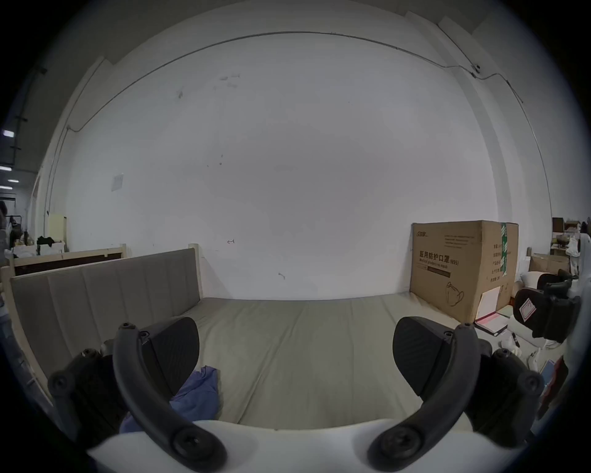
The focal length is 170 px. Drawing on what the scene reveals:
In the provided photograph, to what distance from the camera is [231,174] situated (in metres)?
1.10

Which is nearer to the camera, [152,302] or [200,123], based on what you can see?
[152,302]

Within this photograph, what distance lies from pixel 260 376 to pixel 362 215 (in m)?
1.03

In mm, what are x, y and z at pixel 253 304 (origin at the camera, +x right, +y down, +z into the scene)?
(-267, 422, 1036)

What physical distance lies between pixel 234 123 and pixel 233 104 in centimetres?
20.5

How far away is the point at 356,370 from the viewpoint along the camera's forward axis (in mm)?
428

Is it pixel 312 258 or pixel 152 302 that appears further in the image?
pixel 312 258

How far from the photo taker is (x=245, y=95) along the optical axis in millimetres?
1081

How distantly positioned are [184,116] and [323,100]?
1.19 m

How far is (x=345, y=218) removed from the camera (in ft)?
3.58

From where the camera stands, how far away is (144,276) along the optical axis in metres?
0.58

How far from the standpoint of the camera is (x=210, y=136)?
1.10 meters

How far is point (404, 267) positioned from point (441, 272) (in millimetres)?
329

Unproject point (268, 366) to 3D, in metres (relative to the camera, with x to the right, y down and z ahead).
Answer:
(-0.091, 0.429, 0.476)

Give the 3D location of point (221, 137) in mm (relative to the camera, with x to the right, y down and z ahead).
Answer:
(-554, -743, 1096)

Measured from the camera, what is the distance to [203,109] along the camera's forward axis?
1091mm

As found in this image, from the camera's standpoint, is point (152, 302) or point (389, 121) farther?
point (389, 121)

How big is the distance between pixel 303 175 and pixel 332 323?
886 millimetres

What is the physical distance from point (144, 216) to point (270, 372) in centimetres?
152.0

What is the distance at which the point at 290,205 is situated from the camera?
1099 millimetres

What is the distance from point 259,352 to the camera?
0.55 metres
